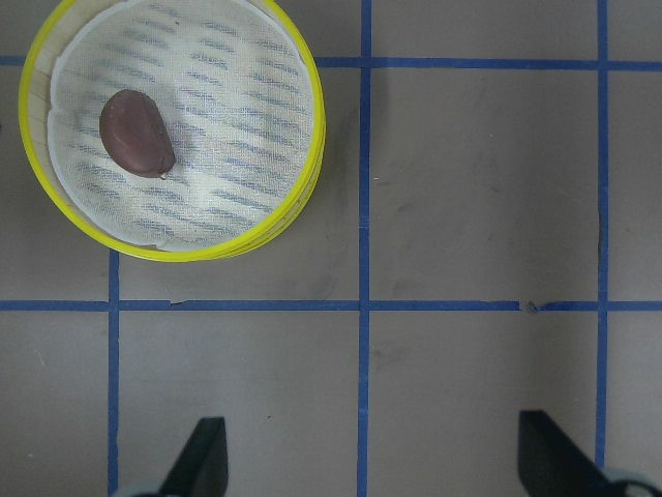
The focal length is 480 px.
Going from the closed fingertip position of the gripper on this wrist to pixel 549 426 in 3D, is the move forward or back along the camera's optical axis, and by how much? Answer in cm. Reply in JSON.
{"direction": "back", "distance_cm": 2.7}

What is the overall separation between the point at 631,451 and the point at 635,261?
0.628ft

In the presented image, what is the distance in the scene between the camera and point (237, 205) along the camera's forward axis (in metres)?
0.384

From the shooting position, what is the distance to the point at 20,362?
464 millimetres

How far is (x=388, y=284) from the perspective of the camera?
47.1 cm

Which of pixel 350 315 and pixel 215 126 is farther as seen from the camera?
pixel 350 315

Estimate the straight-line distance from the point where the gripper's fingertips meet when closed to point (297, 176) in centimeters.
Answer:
25.0

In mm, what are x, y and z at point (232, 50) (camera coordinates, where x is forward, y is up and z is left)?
(377, 154, 83)

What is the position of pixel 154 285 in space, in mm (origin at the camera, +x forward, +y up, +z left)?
(466, -39, 178)

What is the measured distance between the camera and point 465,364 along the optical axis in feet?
1.550

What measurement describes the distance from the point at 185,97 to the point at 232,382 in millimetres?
267

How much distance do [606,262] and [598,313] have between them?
0.051 meters

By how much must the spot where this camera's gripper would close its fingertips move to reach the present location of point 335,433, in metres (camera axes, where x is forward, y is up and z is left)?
(0.311, -0.125, 0.012)

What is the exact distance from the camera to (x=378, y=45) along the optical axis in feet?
1.536

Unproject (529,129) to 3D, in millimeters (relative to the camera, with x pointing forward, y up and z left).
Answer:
(472, 114, -189)

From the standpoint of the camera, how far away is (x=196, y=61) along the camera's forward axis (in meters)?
0.377

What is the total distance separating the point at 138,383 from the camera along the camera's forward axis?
1.529 ft

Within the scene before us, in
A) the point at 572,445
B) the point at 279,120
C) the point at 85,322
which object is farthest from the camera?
the point at 85,322

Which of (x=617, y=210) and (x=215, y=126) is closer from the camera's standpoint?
(x=215, y=126)

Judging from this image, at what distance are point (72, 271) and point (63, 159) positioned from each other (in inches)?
5.63

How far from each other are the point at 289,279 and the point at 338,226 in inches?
2.80

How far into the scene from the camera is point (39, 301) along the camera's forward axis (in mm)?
463

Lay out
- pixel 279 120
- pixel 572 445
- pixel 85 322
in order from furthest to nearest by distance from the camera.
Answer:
pixel 85 322
pixel 279 120
pixel 572 445

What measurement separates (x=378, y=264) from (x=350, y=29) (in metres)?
0.232

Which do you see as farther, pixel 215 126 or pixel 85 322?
pixel 85 322

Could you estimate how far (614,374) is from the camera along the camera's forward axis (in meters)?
0.476

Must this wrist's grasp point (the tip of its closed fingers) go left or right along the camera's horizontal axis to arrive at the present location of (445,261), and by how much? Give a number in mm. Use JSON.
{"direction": "right", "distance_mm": 96}
